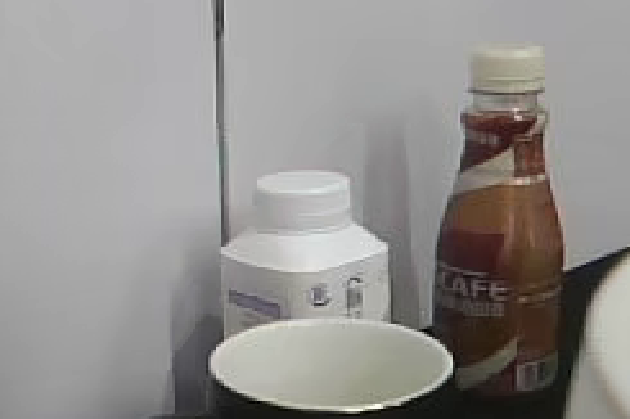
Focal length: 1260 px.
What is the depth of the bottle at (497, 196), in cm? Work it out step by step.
True size: about 15.6 cm
Edges: (497, 47), (497, 397)
Size in the image = 397 - 47 = 350 px
Distance from the camera = focal length * true size / size in the image = 1260 * 15.6 / 350 = 56.2 cm
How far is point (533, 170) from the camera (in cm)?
56.7
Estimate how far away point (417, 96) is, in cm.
63.9
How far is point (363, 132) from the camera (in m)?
0.62
